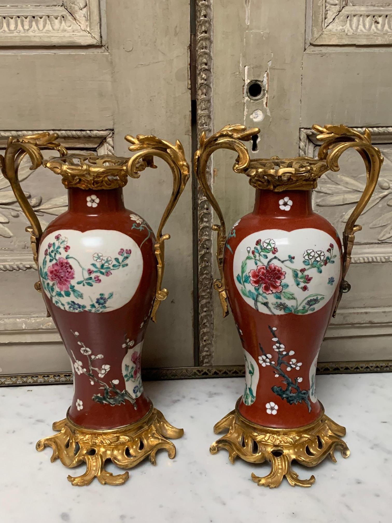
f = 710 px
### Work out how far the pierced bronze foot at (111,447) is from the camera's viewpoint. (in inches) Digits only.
29.6

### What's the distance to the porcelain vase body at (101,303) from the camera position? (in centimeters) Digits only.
71.6

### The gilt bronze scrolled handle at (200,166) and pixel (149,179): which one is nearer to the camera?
gilt bronze scrolled handle at (200,166)

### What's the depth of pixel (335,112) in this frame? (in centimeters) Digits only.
86.1

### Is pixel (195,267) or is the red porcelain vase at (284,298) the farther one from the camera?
pixel (195,267)

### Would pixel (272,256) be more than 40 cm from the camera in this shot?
Yes.

